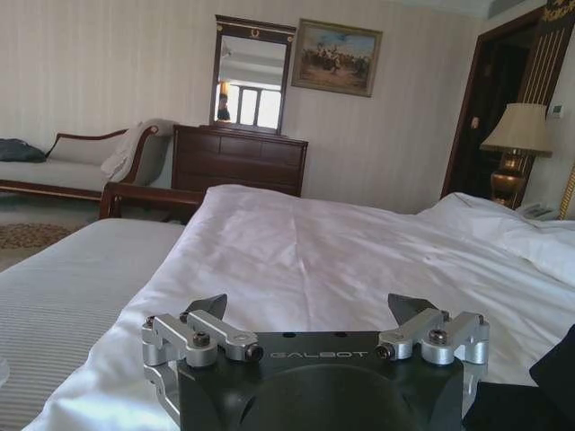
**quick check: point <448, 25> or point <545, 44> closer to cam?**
Point <545, 44>.

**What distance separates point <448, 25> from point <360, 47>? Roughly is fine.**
My estimate is 0.9 m.

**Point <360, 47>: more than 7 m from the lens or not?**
No

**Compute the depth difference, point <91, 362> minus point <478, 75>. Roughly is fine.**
That's about -3.0 m.

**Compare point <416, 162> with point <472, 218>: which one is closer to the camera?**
Closer: point <472, 218>

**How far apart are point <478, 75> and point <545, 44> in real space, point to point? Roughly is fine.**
0.9 m

